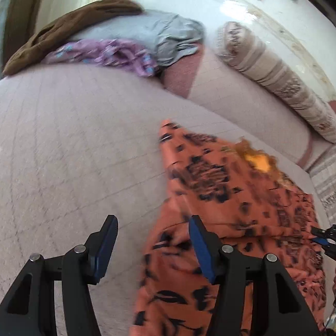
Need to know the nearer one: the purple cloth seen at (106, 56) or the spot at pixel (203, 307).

the spot at pixel (203, 307)

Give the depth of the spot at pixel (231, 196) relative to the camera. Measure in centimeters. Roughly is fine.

19cm

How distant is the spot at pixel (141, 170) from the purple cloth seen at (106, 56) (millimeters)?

374mm

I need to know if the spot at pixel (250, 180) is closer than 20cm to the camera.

no

